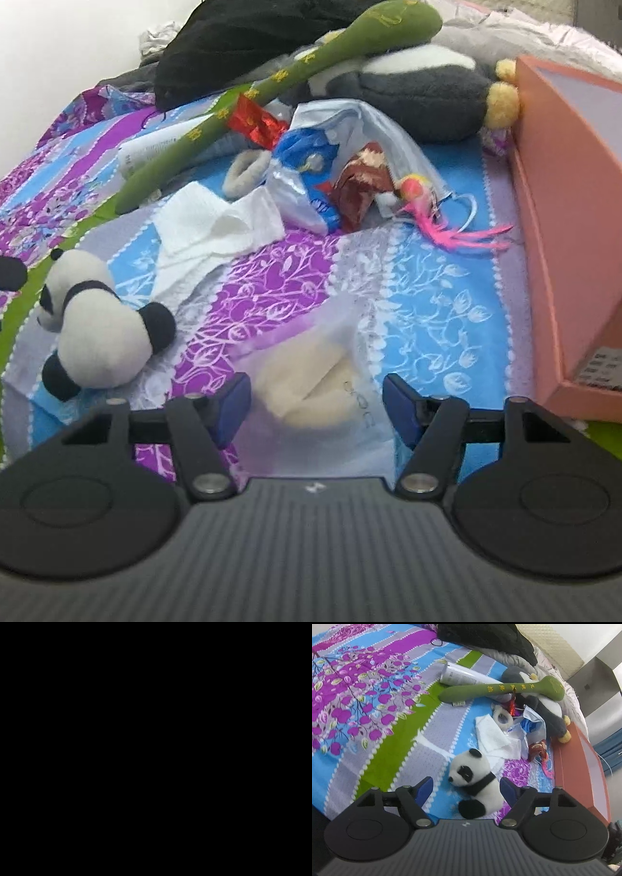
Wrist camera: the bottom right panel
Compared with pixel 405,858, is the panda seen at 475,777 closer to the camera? No.
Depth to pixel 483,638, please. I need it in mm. The camera sees pixel 483,638 at a depth of 475 mm.
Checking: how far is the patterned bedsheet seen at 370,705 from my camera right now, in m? Relative to the camera, the patterned bedsheet seen at 370,705 sits at a depth of 0.207 m.
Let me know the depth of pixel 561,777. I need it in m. Pixel 561,777 sits 0.372 m from the camera.
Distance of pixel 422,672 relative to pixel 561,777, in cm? In the real scene, pixel 561,777 and pixel 422,672 are separated by 49.7 cm, point to point.
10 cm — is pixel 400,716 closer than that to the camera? No.
